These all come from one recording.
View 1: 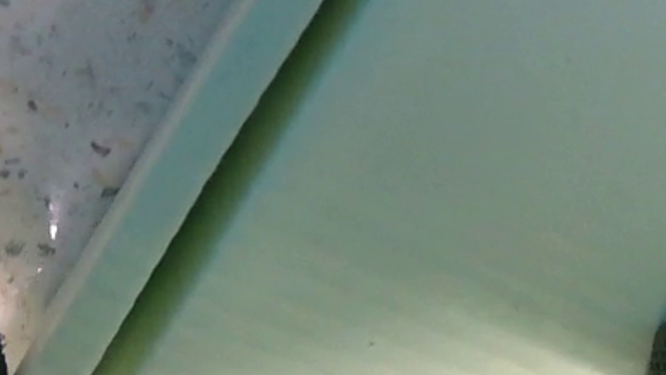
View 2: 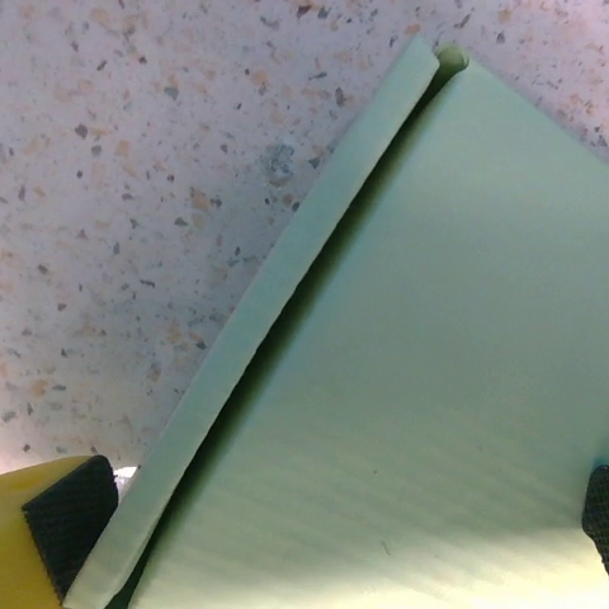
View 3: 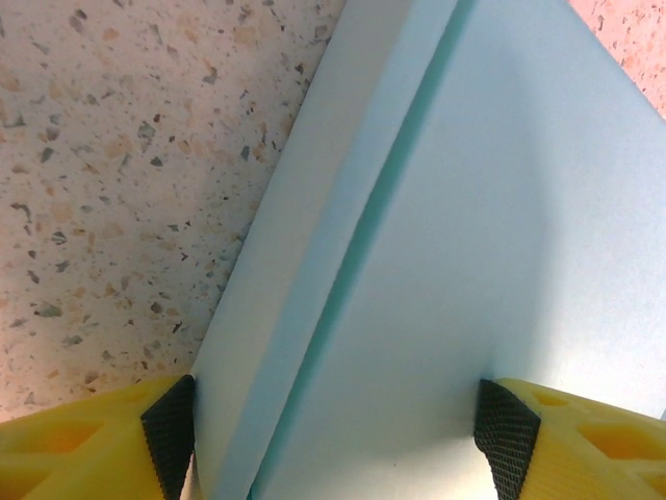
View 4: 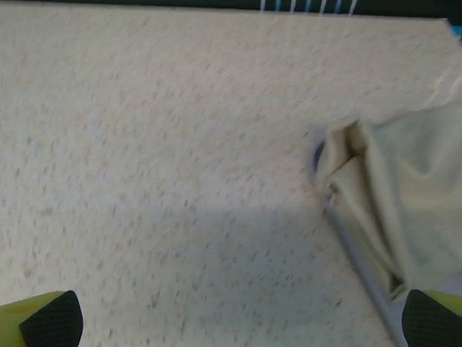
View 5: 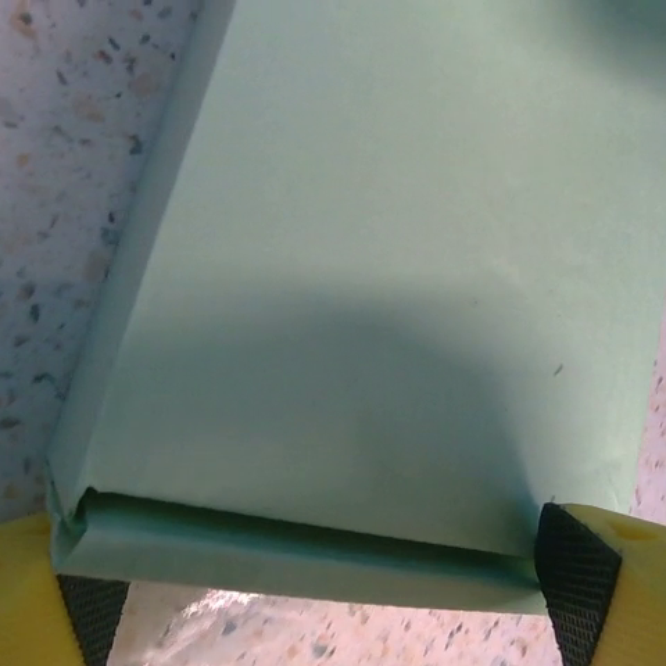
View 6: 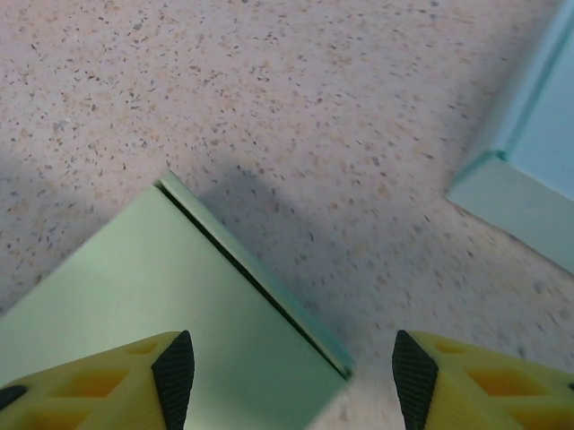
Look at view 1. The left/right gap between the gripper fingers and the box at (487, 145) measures 2 cm to the right.
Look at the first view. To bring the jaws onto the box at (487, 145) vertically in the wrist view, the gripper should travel 3 cm up.
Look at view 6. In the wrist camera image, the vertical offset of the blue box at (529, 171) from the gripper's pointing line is 3 cm up.
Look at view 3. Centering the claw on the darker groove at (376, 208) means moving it 1 cm to the right and 5 cm up.
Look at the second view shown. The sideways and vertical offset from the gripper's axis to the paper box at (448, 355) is 2 cm to the right and 3 cm up.
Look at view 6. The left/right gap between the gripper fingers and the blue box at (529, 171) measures 9 cm to the right.
